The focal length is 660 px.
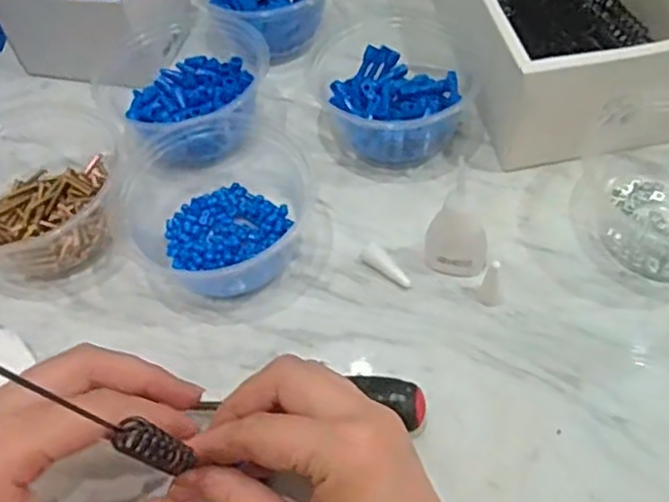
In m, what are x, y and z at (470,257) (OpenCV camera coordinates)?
(0.079, 0.003, 0.384)

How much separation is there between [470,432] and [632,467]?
0.081m

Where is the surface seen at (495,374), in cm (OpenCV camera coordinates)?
(8.7, 6.6, 35.8)

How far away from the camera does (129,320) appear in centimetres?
40.7

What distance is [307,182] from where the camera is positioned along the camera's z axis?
1.461 feet

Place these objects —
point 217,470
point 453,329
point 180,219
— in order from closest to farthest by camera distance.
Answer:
point 217,470 → point 453,329 → point 180,219

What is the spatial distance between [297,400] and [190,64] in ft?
0.960

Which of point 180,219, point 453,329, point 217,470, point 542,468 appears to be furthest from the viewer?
point 180,219

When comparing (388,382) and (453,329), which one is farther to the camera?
(453,329)

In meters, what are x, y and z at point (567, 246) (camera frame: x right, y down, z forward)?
(0.144, -0.003, 0.403)

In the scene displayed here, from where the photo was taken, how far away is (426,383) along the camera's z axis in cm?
35.6

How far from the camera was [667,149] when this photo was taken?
1.421ft

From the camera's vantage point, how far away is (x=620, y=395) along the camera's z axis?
350mm

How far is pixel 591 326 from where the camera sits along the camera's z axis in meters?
0.371

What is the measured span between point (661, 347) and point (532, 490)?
11.0 cm

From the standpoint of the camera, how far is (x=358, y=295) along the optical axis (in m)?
0.398

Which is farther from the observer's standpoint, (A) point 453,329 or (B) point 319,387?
(A) point 453,329

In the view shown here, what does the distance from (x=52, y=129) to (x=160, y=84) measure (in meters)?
0.090

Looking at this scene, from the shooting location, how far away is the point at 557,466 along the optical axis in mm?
332

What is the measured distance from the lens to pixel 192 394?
1.027ft

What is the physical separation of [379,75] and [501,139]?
0.097 metres

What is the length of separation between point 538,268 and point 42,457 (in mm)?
278

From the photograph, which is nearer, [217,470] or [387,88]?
[217,470]
